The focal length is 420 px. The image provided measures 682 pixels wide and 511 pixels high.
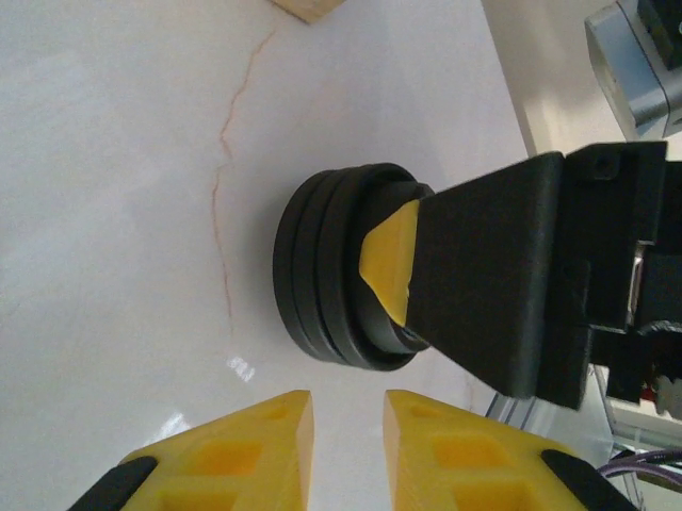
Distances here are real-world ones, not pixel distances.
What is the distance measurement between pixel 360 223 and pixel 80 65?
0.113 meters

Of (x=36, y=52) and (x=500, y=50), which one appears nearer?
(x=36, y=52)

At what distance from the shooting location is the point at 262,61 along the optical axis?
7.69 inches

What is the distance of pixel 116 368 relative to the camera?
153mm

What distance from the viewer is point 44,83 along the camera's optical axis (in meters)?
0.138

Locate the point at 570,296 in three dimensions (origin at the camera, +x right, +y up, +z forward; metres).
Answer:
(0.054, -0.010, 0.099)

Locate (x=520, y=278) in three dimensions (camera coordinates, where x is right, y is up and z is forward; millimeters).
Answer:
(43, -6, 100)

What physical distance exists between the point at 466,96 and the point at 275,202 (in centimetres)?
19.9

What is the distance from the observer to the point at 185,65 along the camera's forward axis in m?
0.170

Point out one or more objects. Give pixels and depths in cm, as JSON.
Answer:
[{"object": "black lid", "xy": [321, 270], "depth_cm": 15.6}]

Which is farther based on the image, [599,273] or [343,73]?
[343,73]

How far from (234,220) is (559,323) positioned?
136 mm

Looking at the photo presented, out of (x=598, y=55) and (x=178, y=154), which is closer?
(x=598, y=55)

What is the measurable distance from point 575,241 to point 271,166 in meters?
0.139

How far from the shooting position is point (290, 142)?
0.207 m

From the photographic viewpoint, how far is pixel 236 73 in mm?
186

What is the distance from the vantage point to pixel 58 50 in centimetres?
14.0

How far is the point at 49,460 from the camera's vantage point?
139 millimetres
